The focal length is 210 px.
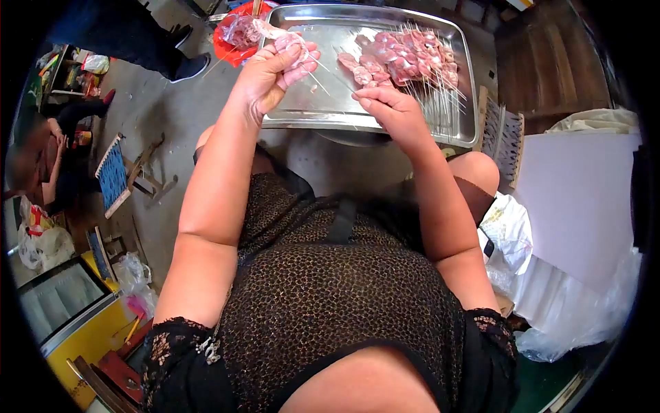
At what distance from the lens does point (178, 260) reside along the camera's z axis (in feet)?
0.695

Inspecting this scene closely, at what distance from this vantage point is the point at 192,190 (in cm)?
24.4

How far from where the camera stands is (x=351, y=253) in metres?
0.233

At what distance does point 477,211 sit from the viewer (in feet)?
1.065

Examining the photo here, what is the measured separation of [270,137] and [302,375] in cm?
80.4

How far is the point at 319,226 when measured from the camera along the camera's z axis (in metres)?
0.361

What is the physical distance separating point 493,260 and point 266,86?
0.817 metres

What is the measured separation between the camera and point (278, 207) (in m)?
0.377

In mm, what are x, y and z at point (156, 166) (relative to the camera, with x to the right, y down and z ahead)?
(-835, -163, 780)

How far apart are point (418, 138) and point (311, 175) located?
576 mm

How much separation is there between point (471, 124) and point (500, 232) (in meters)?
0.382

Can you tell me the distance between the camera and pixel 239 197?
0.887ft

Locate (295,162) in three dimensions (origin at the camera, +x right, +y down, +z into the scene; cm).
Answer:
(-12.3, -14.2, 80.6)

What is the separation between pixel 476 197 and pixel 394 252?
0.219 meters

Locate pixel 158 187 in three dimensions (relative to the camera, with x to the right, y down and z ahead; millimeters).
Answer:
(-854, -60, 819)

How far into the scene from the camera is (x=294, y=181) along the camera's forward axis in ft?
1.713

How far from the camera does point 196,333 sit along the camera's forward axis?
0.144 meters

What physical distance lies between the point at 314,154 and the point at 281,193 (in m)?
0.441
